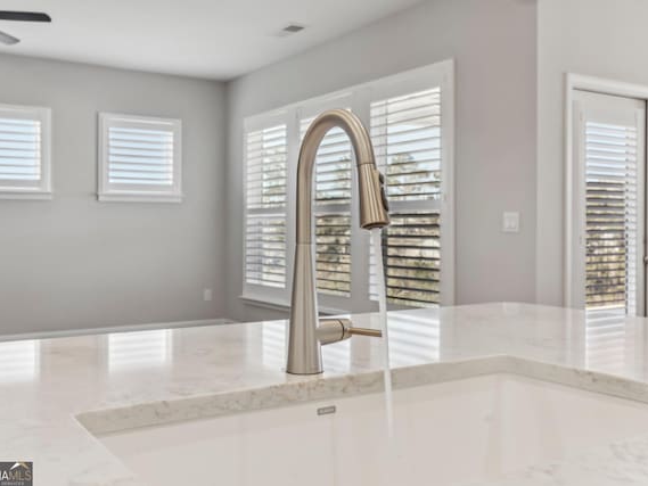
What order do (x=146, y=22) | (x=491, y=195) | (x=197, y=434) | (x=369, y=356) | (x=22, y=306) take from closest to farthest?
(x=197, y=434)
(x=369, y=356)
(x=491, y=195)
(x=146, y=22)
(x=22, y=306)

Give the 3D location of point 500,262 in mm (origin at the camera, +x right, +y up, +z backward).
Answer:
(1072, -118, -4026)

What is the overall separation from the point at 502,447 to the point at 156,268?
5996 millimetres

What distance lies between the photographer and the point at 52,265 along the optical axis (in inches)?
246

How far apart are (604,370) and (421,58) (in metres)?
3.75

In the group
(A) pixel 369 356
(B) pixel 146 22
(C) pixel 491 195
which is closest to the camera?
(A) pixel 369 356

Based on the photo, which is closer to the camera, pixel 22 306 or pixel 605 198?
pixel 605 198

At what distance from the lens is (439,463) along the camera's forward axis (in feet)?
3.55

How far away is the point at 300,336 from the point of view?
1066 mm

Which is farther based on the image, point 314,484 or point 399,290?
point 399,290

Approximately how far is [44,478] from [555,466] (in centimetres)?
51

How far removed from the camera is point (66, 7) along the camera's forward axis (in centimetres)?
469

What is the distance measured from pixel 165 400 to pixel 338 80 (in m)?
4.69

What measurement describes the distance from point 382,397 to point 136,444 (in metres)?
0.40

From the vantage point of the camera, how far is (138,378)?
3.44 feet

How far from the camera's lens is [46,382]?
1.02 metres

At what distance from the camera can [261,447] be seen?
3.18 feet

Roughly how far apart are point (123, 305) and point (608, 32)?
16.1ft

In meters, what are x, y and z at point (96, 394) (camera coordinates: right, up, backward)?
(-0.33, -0.22, -0.95)

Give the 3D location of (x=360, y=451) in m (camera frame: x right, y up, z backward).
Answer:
(0.06, -0.33, -1.04)

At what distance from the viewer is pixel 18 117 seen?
19.7ft

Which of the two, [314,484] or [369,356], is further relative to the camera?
[369,356]

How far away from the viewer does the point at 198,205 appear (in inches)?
277
